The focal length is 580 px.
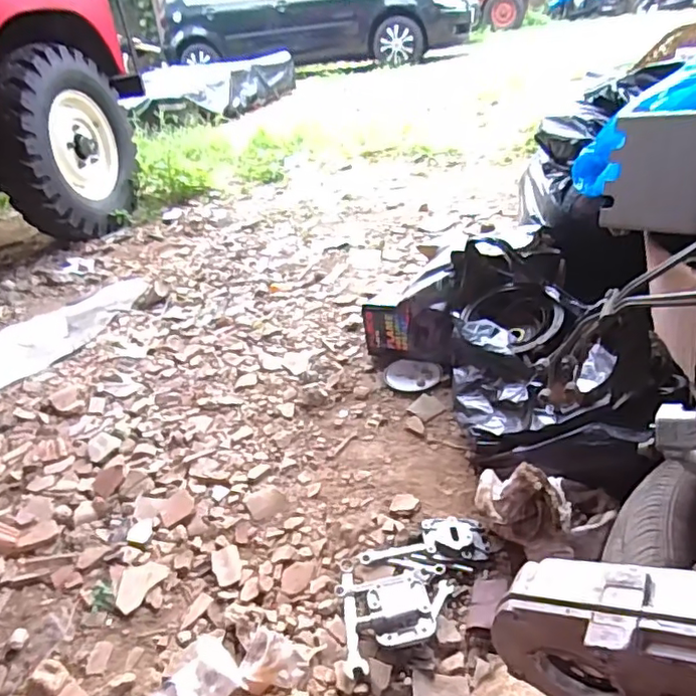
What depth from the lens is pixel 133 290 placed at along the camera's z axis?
2.02 m

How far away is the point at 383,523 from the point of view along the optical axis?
1038mm

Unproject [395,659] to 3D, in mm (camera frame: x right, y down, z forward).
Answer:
(68, 440, 820)

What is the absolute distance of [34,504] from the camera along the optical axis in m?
1.16

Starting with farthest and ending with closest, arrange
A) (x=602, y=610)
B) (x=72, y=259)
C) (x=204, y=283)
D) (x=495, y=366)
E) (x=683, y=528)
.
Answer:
(x=72, y=259) → (x=204, y=283) → (x=495, y=366) → (x=683, y=528) → (x=602, y=610)

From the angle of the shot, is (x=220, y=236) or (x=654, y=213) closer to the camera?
(x=654, y=213)

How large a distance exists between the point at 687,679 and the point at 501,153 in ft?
8.59

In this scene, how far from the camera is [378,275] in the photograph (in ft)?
6.10

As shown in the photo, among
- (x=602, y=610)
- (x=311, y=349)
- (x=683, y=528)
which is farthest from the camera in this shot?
(x=311, y=349)

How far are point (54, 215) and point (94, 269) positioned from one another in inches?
12.18

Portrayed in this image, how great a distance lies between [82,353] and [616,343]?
4.617 ft

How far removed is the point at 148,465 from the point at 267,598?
435 mm

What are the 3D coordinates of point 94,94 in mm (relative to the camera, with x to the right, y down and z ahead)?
(-1097, -1097, 2506)

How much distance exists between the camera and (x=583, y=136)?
1.37 meters

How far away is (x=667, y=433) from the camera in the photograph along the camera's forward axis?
27.55 inches

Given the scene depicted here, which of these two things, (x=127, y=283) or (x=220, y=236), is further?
(x=220, y=236)

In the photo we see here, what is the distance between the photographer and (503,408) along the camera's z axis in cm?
108.9

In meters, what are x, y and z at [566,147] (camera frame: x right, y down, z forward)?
(0.532, -0.488, 1.410)

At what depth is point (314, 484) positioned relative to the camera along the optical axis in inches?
45.38

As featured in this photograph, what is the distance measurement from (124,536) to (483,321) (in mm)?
819

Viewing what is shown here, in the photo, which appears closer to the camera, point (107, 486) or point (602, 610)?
point (602, 610)

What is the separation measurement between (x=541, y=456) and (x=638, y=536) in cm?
21.1

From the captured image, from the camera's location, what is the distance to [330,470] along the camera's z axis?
1.18 m
